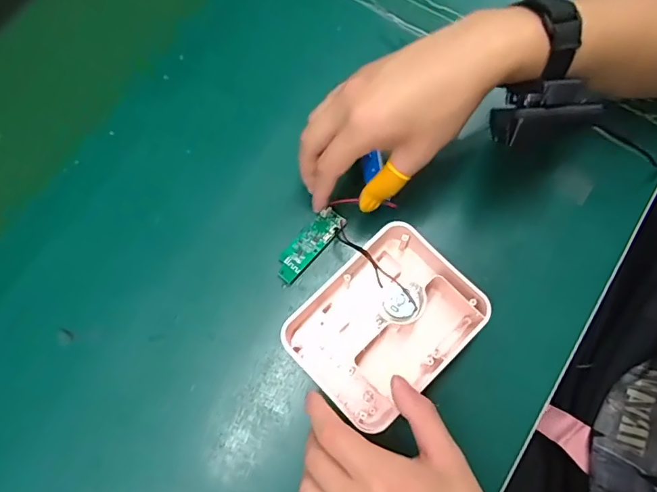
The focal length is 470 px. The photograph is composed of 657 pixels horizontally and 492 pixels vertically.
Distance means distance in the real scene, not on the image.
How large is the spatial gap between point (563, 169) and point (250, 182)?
0.30 meters

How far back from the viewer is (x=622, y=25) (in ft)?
1.04

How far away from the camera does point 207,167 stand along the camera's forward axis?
49.9 cm

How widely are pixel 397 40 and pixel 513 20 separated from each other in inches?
6.54

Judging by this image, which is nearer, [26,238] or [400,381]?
[400,381]

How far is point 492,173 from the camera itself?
40.9cm

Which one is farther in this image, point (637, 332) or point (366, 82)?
point (637, 332)

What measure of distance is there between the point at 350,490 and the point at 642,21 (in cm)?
35.4

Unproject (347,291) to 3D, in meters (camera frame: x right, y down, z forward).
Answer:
(0.015, 0.037, 0.381)

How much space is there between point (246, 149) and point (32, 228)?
222 mm

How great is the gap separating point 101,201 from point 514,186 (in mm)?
400

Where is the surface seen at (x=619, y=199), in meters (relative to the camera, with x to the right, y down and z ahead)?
(0.245, -0.040, 0.397)

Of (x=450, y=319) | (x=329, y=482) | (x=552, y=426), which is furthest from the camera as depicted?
(x=552, y=426)

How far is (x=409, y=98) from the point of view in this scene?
0.29 m

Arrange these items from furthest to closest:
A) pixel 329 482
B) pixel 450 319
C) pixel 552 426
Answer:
pixel 552 426 > pixel 450 319 > pixel 329 482

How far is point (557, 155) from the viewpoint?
393mm

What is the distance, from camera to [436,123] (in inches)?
12.05

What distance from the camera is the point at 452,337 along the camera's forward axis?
356 millimetres

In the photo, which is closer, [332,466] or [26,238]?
[332,466]

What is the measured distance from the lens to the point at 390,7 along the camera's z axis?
0.45m

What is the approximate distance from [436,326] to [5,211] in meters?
0.41

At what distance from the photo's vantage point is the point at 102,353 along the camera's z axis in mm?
455

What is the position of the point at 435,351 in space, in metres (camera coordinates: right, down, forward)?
(0.081, 0.080, 0.357)
